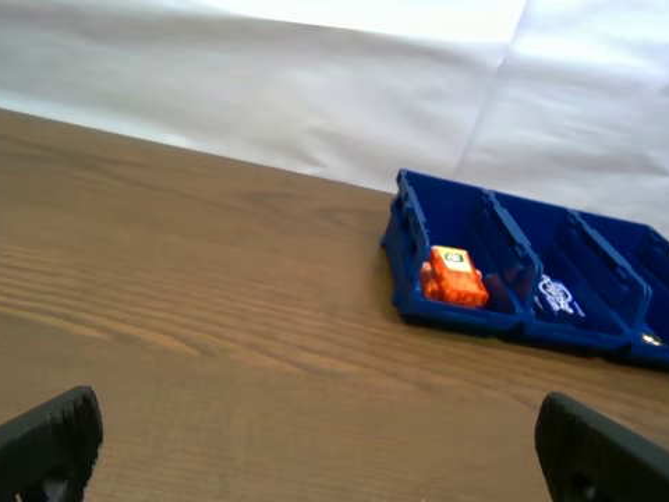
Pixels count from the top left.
**Say which is more distant from the camera: the spot at column 417, row 361 or the spot at column 640, row 449. Answer in a sentence.**
Of the spot at column 417, row 361 and the spot at column 640, row 449, the one farther from the camera is the spot at column 417, row 361.

**Please report the distance between the lens and the spot at column 459, row 101. Use centimetres. Answer in a sentence.**
The depth of the spot at column 459, row 101 is 58.9 cm.

**Give the depth of the spot at column 424, row 359 relative to the camera. Use centimetres. Answer in a sentence.**
The spot at column 424, row 359 lies at roughly 36.7 cm from the camera.

**Tell me the distance from the viewpoint to the spot at column 22, row 445. Use centimetres. Answer in a sentence.**
The camera's distance to the spot at column 22, row 445 comes out to 7.4 cm.

**What's the distance from my viewpoint to the spot at column 77, row 460 (centimetres)? Answer in a sentence.**
The range from the camera to the spot at column 77, row 460 is 8.9 cm.

